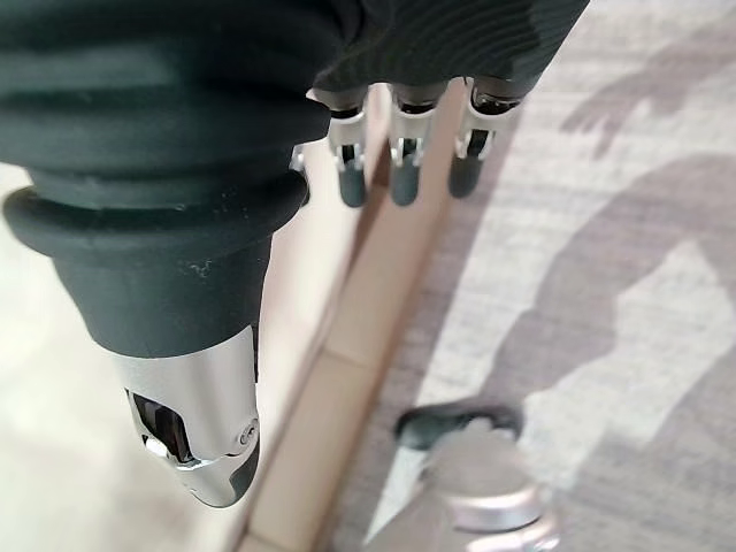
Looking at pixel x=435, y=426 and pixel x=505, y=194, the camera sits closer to pixel x=435, y=426.
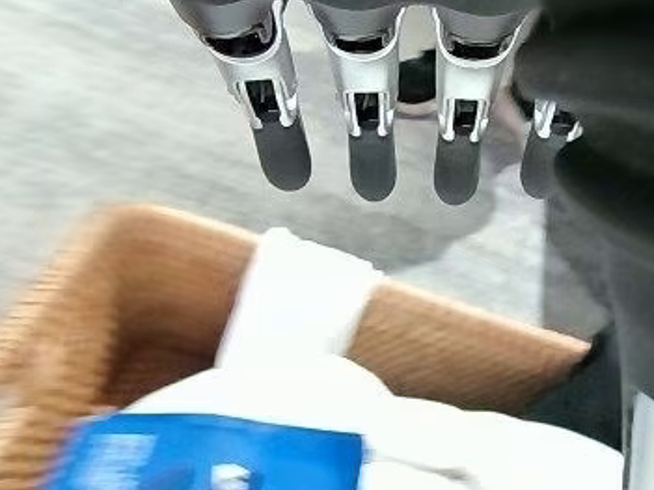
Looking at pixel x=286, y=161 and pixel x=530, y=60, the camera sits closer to pixel x=530, y=60.
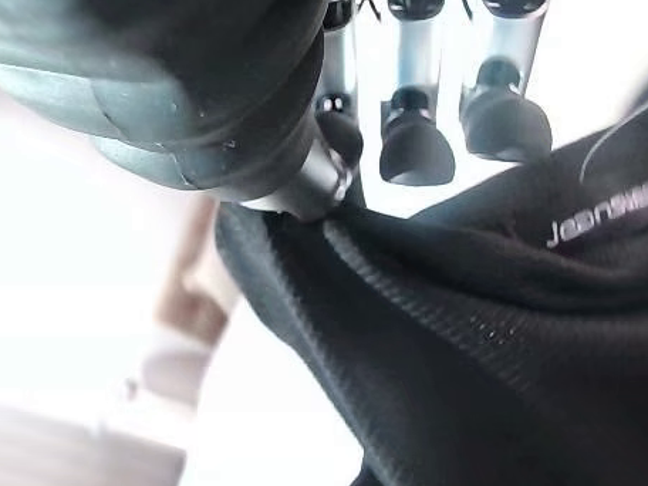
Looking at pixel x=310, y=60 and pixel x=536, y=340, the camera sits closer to pixel x=310, y=60.
